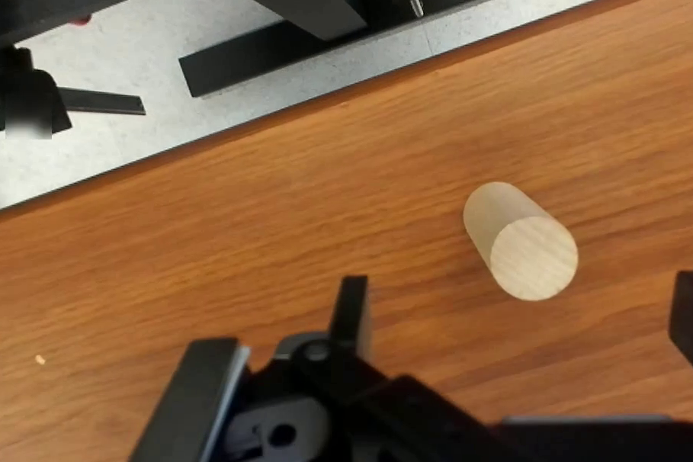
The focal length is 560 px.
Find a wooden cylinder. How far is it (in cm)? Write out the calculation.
Pixel: (524, 242)
Edges: (491, 272), (543, 210)
Size in pixels = √((543 - 491)² + (272 - 210)²) = 81 px
True size ≈ 3.0 cm
Depth = focal length · true size / size in pixels = 560 · 3.0 / 81 = 20.7 cm
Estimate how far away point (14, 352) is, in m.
0.291
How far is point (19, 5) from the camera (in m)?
0.294
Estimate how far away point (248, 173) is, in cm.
26.7
